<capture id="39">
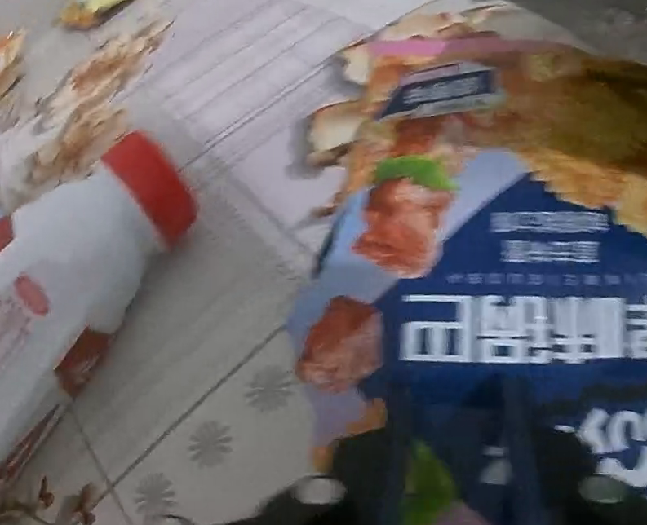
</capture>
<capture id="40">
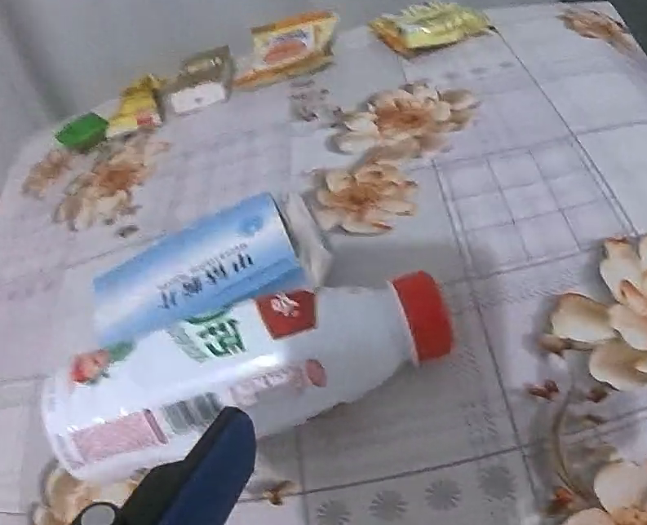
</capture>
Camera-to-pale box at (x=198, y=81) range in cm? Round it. 45 centimeters.
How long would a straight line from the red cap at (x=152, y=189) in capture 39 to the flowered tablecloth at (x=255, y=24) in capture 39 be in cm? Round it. 17 centimeters.
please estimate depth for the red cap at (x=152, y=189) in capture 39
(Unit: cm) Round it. 15 centimeters.
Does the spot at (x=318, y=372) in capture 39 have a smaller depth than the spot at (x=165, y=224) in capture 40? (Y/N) Y.
